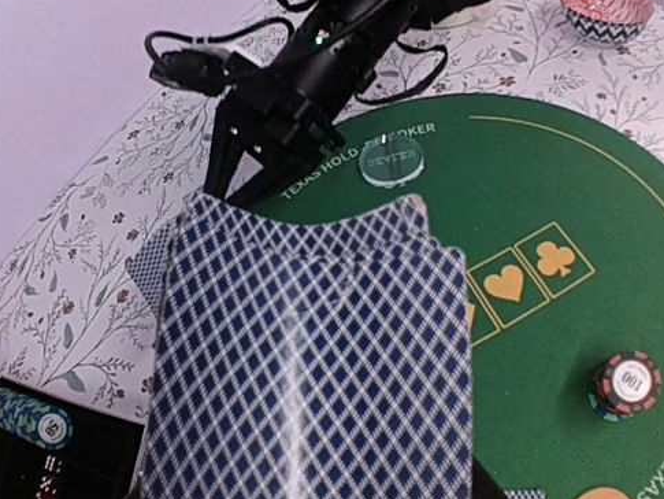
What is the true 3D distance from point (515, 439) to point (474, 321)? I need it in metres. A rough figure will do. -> 0.09 metres
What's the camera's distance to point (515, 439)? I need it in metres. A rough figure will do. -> 0.28 metres
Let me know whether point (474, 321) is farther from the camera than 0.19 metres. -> yes
